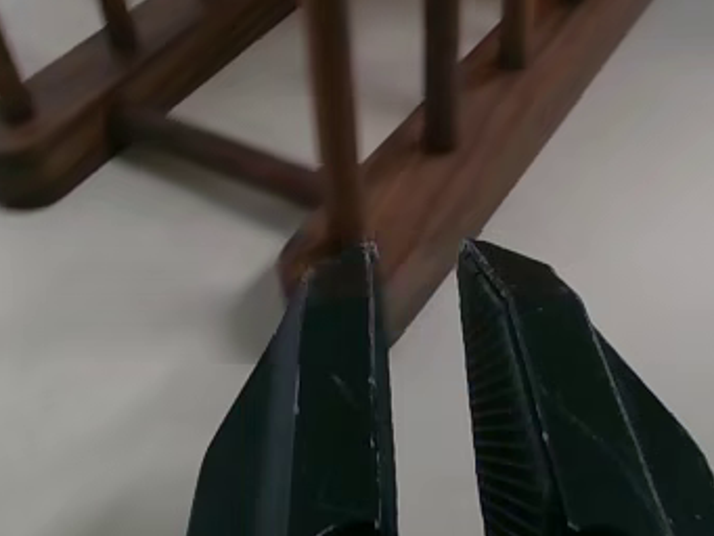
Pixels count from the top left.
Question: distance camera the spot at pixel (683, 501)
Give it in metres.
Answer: Depth: 0.064 m.

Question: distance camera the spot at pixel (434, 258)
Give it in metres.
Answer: Depth: 0.171 m.

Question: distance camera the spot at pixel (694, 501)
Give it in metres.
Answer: Depth: 0.065 m.

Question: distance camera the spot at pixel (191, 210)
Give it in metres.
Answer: Depth: 0.201 m.

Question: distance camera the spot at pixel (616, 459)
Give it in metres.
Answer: Depth: 0.066 m.

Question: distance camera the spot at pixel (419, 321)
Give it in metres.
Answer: Depth: 0.174 m.

